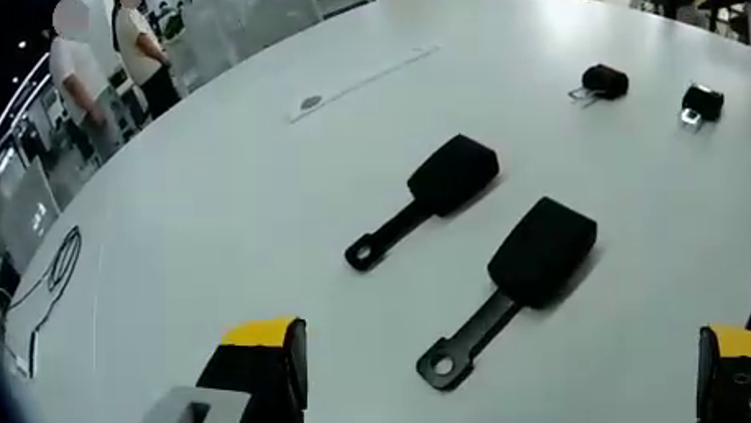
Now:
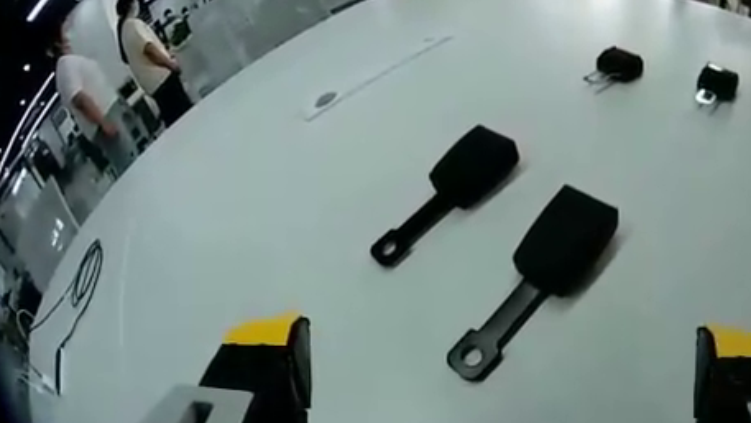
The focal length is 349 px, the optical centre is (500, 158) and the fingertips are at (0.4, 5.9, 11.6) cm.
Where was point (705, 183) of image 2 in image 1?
[687, 200]
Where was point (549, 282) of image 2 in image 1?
[524, 293]
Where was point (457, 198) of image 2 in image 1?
[435, 206]
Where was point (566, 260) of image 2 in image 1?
[542, 272]
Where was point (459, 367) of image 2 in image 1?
[429, 376]
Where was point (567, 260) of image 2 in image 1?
[543, 272]
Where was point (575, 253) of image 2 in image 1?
[552, 264]
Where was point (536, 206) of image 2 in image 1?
[514, 217]
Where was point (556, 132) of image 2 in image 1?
[538, 145]
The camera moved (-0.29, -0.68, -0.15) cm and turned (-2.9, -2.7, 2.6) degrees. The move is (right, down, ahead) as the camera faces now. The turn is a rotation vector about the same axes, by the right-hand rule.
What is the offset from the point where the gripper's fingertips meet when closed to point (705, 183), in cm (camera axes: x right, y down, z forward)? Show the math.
In image 1: (687, 200)
Lens distortion: too large to triangulate
Depth by eye: about 27.1 cm
Right of the camera: about 18.2 cm
Down from the camera: about 2.2 cm
From the fingertips = (right, down, depth) - fingertips = (18.2, 2.2, 27.1) - (0.4, 5.9, 11.6) = (17.8, -3.7, 15.5) cm
Between the fingers? no
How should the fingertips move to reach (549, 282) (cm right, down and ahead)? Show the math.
In image 1: (524, 293)
Lens distortion: too large to triangulate
Depth by eye: about 21.7 cm
Right of the camera: about 3.2 cm
Down from the camera: about 8.1 cm
From the fingertips = (right, down, depth) - fingertips = (3.2, 8.1, 21.7) - (0.4, 5.9, 11.6) = (2.8, 2.2, 10.1) cm
Between the fingers? no
